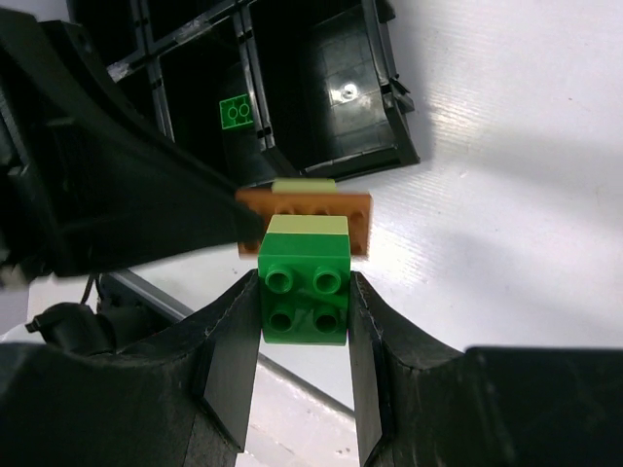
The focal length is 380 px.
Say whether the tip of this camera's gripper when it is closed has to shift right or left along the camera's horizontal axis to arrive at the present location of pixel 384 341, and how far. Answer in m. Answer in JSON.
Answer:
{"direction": "right", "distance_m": 0.019}

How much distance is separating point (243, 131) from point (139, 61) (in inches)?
5.04

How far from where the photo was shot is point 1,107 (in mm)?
126

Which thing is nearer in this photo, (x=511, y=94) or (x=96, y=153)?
(x=96, y=153)

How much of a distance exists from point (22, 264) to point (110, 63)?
425 mm

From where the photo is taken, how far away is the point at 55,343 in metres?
0.431

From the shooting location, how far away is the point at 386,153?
0.331 meters

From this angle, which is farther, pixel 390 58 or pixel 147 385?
pixel 390 58

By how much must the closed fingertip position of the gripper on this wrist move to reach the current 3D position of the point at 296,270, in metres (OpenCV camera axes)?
(-0.003, -0.005, -0.016)

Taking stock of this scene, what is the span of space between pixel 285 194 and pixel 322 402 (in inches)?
13.35

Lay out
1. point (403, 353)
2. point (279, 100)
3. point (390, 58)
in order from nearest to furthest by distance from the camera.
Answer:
point (403, 353) → point (390, 58) → point (279, 100)

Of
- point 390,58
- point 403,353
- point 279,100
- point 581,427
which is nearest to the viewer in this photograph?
point 581,427

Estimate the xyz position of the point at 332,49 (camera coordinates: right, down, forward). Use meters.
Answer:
(0.014, -0.185, 0.386)

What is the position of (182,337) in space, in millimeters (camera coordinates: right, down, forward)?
(-29, 23, 82)

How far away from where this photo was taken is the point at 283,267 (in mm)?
132

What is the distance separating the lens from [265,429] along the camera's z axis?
0.483 meters

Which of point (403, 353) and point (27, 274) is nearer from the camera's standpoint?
point (403, 353)

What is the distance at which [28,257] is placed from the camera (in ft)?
0.478

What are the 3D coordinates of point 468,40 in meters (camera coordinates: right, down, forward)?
(0.130, -0.166, 0.329)

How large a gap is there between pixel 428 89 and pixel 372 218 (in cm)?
13.2

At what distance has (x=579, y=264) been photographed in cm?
30.9

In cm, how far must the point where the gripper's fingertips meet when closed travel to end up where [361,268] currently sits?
25.7

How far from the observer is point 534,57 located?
308mm

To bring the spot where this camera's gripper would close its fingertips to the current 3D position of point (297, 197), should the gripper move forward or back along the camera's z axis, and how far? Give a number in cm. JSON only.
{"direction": "forward", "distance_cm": 2.5}

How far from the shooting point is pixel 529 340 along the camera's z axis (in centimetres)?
33.3

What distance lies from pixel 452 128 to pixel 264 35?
193 millimetres

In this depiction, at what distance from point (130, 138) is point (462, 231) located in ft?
0.947
